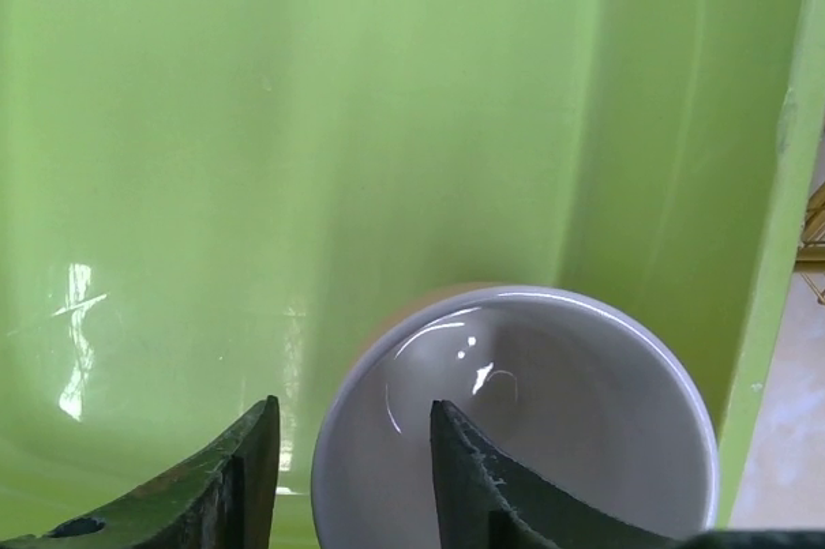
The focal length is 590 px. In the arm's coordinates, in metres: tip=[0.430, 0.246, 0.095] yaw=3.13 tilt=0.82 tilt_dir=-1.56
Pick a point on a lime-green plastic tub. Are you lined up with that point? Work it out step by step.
Lime-green plastic tub: pixel (131, 194)
Going straight down, the gripper lands at: (355, 412)
Error right in the image ≈ -0.085 m
Error up in the image ≈ 0.066 m
Image right, in the arm's axes = (cos(yaw), sin(yaw)) = (cos(3.13), sin(3.13)) = (-1.000, 0.012)
Image up, in the arm's axes = (-sin(yaw), cos(yaw)) = (-0.012, -1.000)
Move = error right × image right + error up × image up = -0.085 × (-1.000, 0.012) + 0.066 × (-0.012, -1.000) = (0.084, -0.067) m
Target = tip + move = (0.430, 0.246) + (0.084, -0.067) = (0.514, 0.179) m
Distance to move = √(0.084² + (-0.067)²) = 0.107 m
Lined up (within 0.02 m)? 0.107 ≥ 0.02, so no
